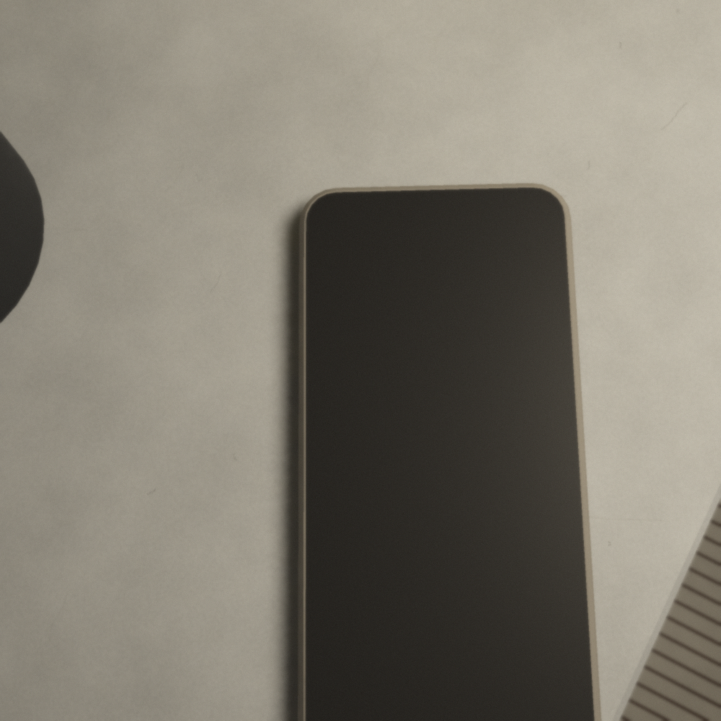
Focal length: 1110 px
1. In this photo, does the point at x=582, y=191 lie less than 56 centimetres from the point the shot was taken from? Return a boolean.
True
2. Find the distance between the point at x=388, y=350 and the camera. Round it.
29 centimetres.
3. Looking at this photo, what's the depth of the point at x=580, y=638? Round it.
27 centimetres.
